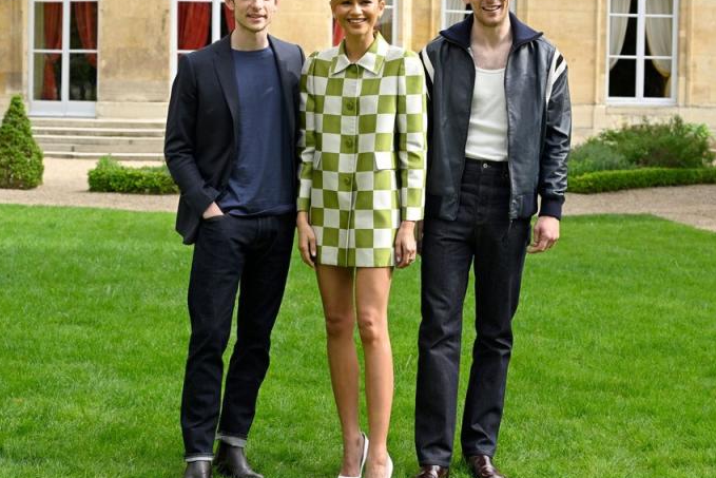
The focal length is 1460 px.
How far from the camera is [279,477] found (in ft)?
16.7

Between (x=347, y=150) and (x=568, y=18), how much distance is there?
19723mm

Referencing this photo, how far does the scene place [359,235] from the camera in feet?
15.7

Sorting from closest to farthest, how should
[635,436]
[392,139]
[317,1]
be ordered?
[392,139]
[635,436]
[317,1]

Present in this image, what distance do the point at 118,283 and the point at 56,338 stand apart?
1.81m

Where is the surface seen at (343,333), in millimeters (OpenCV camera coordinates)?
(-50, 320, 4920)

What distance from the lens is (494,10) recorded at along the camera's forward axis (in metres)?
4.94

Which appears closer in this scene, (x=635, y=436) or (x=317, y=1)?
(x=635, y=436)

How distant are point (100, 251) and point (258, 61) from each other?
6005 millimetres

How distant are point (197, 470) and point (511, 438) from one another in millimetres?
1392

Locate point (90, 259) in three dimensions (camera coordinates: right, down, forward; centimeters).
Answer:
(-189, 14, 1027)

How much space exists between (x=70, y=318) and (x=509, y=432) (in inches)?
124

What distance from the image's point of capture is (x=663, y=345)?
25.0ft

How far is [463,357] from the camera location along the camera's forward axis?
24.2 ft

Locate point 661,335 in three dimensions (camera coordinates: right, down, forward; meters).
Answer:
(1.64, 0.52, 7.87)

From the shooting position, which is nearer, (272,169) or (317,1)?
(272,169)

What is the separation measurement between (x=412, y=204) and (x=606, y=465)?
128 cm

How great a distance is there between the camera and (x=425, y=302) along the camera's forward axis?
504 cm

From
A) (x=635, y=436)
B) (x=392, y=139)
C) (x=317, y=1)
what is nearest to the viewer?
(x=392, y=139)

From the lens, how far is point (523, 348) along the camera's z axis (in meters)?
7.52

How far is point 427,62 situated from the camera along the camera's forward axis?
4.99m

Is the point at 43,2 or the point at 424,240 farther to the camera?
the point at 43,2

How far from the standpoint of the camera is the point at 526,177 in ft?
16.4
